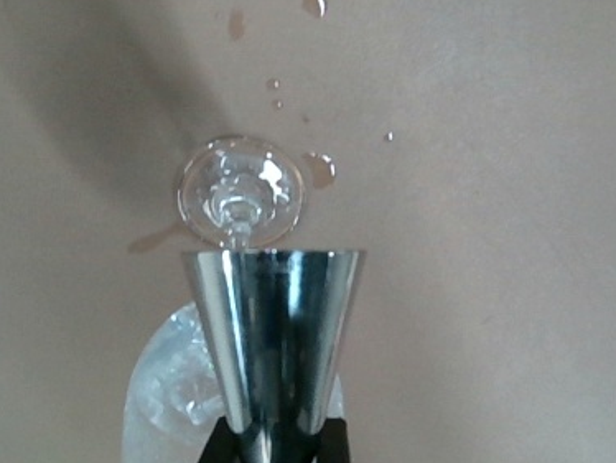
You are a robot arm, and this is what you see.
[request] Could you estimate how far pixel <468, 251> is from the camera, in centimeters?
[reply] Roughly 37.5 centimeters
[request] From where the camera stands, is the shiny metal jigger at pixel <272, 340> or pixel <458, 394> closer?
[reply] The shiny metal jigger at pixel <272, 340>
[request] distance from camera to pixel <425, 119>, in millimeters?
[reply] Roughly 324 millimeters
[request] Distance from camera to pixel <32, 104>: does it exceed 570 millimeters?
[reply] No
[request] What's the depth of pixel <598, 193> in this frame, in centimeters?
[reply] Roughly 35.7 centimeters
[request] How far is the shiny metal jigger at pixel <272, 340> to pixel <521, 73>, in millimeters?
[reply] Roughly 240 millimeters
